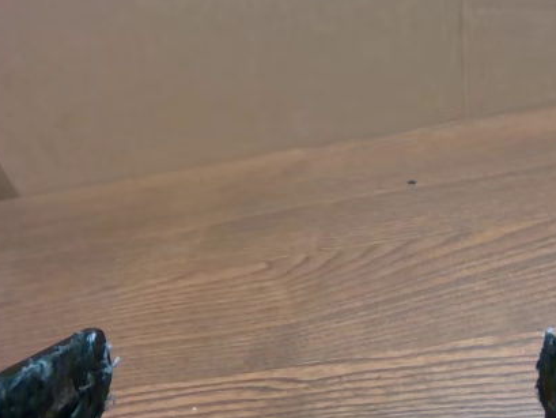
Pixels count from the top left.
**Question:** How far off is the spot at <411, 79> from whoever took this picture?
a: 255.5 centimeters
b: 120.1 centimeters
c: 56.4 centimeters
**Answer:** c: 56.4 centimeters

**Question:** Please determine how far apart the spot at <220, 230> and the spot at <411, 79> are.
a: 31.5 centimeters
b: 48.5 centimeters
**Answer:** a: 31.5 centimeters

**Question:** More than 30 centimeters between the camera and the spot at <415, 38>?
a: No
b: Yes
**Answer:** b: Yes

**Question:** i need the depth for the spot at <341, 76>
a: 57.2 centimeters
b: 81.3 centimeters
**Answer:** a: 57.2 centimeters

**Question:** Tell me if the spot at <449, 218> is beyond 20 centimeters from the camera.
a: Yes
b: No
**Answer:** a: Yes

